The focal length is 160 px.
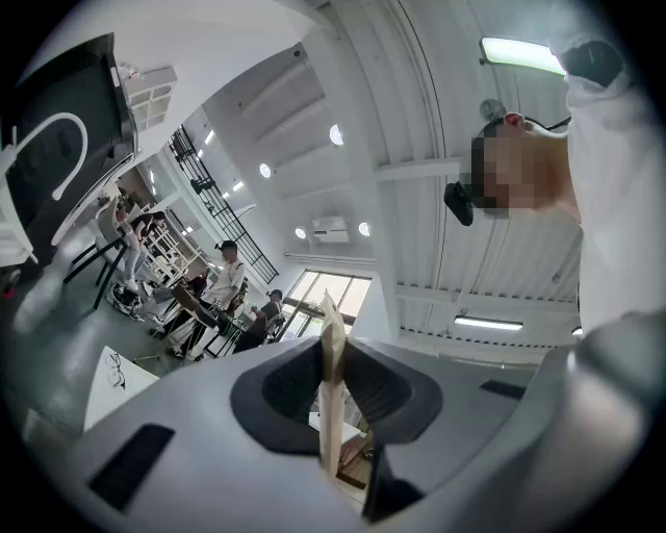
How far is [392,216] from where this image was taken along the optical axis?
1727 mm

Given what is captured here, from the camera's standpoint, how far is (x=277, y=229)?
7.004m

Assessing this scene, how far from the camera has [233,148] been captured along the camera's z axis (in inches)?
178.90

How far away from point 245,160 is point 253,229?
2.838 metres

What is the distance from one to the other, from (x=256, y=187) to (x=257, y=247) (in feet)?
8.241

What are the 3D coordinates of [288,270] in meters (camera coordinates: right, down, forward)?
(-2.099, 0.282, 7.309)

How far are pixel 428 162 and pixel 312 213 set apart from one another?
18.285 feet

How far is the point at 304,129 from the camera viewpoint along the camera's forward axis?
13.677 feet

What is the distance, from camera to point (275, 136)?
15.184 feet

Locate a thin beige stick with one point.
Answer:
(330, 401)

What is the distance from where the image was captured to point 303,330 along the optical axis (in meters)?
5.035

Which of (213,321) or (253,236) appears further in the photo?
(253,236)

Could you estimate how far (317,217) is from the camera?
246.51 inches

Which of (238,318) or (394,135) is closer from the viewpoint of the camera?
(394,135)

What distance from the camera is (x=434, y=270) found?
2.027m

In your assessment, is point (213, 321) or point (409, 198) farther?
point (409, 198)

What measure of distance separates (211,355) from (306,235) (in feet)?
18.078

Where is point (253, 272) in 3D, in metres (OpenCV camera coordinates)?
(-3.256, 0.329, 6.033)
